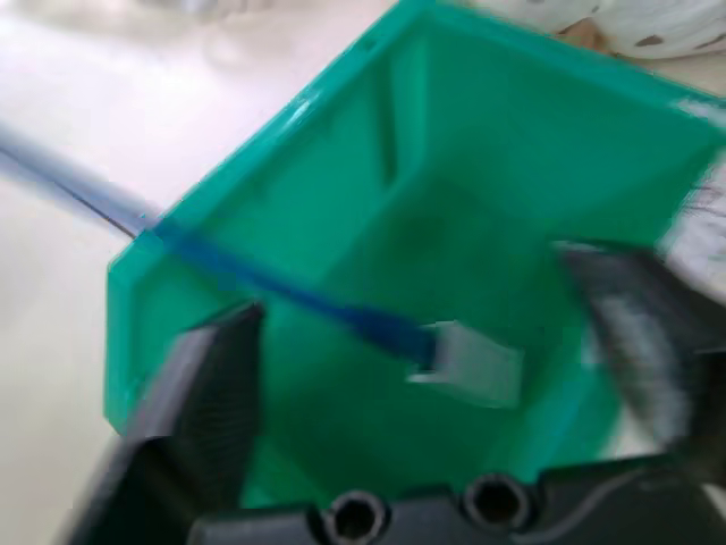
As far as I can tell, the spot at (250, 337) is 9.2 centimeters from the camera.
Weighing the spot at (567, 449) against the spot at (186, 386) for camera distance, the nearer is the spot at (186, 386).
The camera is separated from the spot at (718, 428) by 6.2 centimeters.
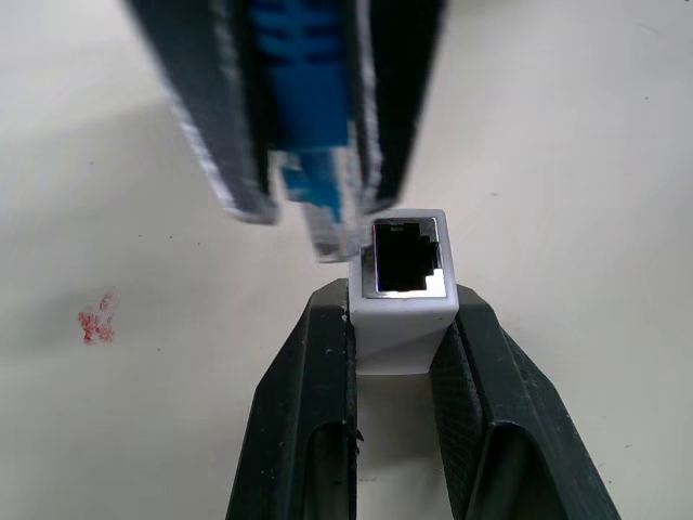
As far as I can tell, the white coupler at (406, 277) is 7.5 centimeters from the camera.
The camera is separated from the spot at (183, 414) by 9.5 centimeters.
